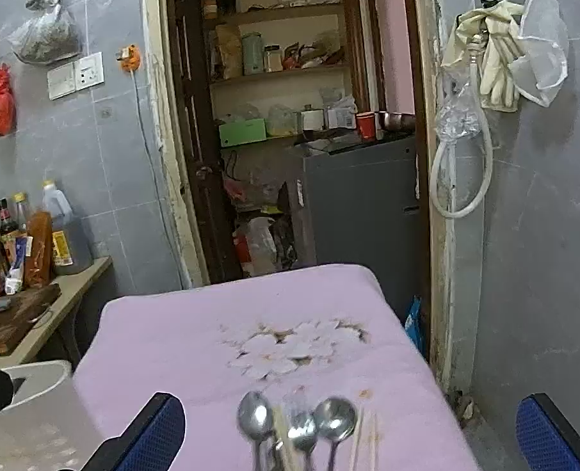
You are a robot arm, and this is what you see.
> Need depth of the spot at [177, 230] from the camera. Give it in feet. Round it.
About 3 feet
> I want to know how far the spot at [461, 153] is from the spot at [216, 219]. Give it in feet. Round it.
About 4 feet
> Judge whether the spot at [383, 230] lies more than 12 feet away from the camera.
Nope
